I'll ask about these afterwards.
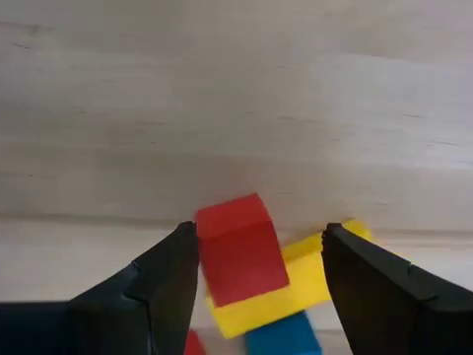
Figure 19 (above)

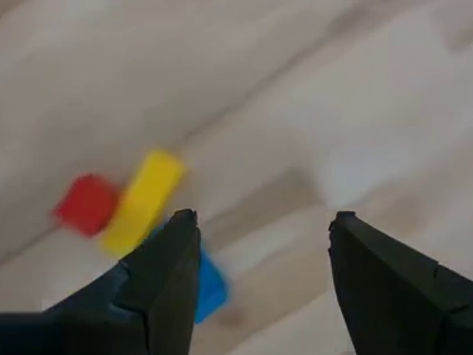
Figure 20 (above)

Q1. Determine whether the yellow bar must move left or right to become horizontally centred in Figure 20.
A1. Right.

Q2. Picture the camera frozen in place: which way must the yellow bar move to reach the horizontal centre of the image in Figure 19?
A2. Left.

